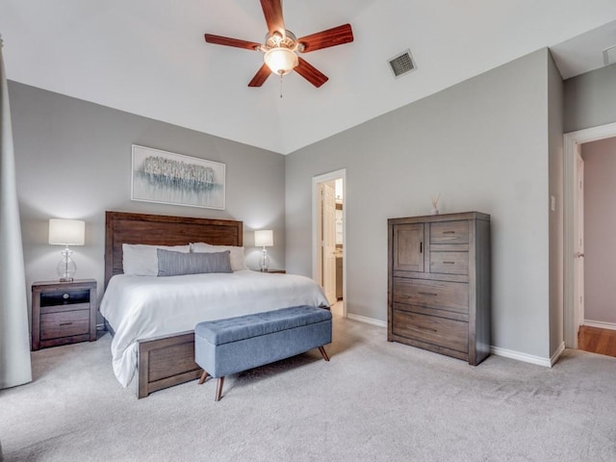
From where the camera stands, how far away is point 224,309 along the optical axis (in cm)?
254

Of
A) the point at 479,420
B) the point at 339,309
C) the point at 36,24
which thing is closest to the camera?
the point at 479,420

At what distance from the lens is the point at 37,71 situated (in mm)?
3346

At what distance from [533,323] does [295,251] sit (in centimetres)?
363

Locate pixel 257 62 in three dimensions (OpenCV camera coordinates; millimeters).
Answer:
(-682, -2281, 4090)

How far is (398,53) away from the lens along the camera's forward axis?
11.0 feet

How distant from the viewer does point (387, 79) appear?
12.1 feet

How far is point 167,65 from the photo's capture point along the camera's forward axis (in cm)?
382

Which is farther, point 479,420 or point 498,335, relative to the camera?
point 498,335

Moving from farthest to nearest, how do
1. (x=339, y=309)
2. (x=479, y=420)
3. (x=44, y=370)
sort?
(x=339, y=309)
(x=44, y=370)
(x=479, y=420)

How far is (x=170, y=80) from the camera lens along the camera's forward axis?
3979 millimetres

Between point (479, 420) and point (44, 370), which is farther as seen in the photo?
point (44, 370)

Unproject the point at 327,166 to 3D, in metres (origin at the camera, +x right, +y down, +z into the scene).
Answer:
(0.32, -1.05, 4.91)

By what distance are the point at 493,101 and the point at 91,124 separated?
4.62m

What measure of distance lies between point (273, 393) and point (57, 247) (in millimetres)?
3141

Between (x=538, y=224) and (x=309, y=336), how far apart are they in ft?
7.57

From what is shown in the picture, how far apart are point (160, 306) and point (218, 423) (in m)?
0.93

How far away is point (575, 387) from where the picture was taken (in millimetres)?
2293

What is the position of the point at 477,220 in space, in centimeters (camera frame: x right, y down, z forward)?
(156, -9, 278)

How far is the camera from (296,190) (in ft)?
18.1

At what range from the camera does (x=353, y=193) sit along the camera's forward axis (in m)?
4.46

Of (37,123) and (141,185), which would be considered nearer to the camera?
(37,123)

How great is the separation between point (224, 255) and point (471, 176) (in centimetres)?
306
